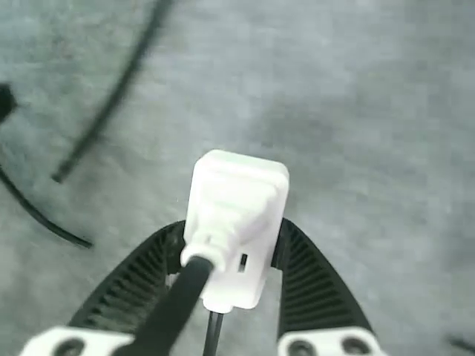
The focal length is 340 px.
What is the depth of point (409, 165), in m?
0.16
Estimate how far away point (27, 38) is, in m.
0.15
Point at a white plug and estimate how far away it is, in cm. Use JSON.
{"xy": [238, 194], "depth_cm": 11.1}
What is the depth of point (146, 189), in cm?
17.2
